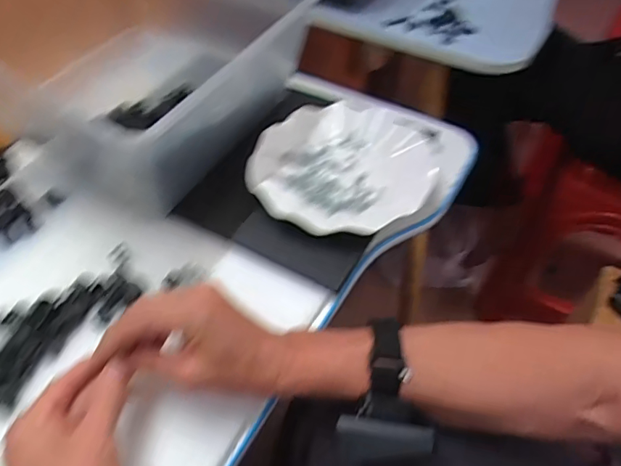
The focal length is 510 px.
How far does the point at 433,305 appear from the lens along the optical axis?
122.8 centimetres

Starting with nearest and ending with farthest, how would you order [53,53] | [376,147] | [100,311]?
[100,311] → [376,147] → [53,53]

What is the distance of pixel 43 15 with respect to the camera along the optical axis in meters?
0.905

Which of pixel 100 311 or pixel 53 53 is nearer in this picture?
pixel 100 311

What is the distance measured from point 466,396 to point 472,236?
86.9 cm

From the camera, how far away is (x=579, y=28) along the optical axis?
2.719ft

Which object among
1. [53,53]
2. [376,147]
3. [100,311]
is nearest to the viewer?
[100,311]

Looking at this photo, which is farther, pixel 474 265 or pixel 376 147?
pixel 474 265

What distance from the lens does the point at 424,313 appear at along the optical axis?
121.9cm

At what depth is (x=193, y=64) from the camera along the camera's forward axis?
70.4 centimetres

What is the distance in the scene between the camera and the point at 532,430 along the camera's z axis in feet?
1.193

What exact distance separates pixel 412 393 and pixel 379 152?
0.274 m

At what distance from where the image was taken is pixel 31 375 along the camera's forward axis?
0.416m

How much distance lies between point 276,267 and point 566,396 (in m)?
0.263

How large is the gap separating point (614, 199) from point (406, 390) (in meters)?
0.682

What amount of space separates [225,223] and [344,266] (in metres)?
0.219

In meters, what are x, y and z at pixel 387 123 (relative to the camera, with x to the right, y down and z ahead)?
(0.088, -0.124, 0.585)

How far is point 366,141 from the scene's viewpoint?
1.863ft

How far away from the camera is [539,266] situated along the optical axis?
3.640 feet

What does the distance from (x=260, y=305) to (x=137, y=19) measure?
57.8 centimetres

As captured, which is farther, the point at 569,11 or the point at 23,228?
the point at 569,11

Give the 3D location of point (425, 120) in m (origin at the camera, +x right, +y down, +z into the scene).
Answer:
(0.135, -0.132, 0.602)

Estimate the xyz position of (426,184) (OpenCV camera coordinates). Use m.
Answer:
(0.118, -0.049, 0.522)
